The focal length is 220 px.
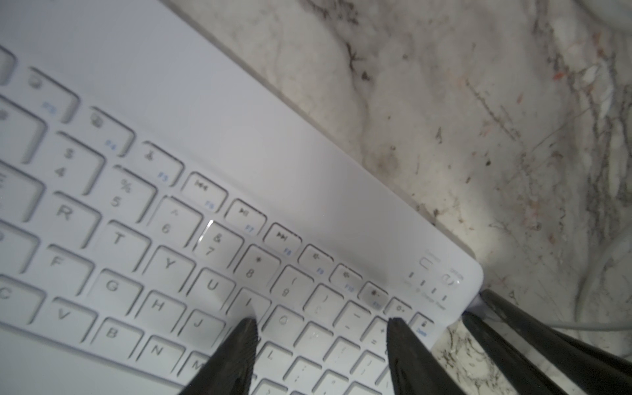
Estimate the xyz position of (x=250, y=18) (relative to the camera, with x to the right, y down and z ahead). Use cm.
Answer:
(-2.4, -6.0, 7.8)

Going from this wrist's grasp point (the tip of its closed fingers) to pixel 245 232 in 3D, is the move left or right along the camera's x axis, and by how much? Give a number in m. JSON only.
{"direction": "left", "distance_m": 0.029}

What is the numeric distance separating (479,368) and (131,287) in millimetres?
188

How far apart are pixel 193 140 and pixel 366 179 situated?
2.61 inches

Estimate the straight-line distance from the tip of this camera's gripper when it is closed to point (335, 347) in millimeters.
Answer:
18

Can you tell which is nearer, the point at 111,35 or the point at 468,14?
the point at 111,35

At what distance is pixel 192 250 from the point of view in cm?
8.2

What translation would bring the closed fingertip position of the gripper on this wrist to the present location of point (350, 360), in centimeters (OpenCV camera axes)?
(1.5, 2.2, 1.2)

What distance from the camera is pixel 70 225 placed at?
74 millimetres

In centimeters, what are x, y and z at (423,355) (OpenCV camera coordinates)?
(3.2, 4.4, 6.7)

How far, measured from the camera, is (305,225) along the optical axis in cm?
9.0

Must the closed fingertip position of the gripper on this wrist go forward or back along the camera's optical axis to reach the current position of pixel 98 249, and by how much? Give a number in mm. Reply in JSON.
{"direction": "back", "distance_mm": 19}

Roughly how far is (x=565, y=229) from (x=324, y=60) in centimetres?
15.8

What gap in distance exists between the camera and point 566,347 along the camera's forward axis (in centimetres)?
7.9

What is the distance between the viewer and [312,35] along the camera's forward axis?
83 millimetres

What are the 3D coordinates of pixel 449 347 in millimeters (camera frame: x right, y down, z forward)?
(75, 79, 128)

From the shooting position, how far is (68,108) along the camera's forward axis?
2.70 inches

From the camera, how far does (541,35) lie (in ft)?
0.324

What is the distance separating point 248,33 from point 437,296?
5.33 inches

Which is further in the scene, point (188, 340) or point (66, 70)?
point (188, 340)

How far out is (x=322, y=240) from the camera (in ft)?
0.303

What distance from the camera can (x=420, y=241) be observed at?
10.3 cm

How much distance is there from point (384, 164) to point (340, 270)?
48mm
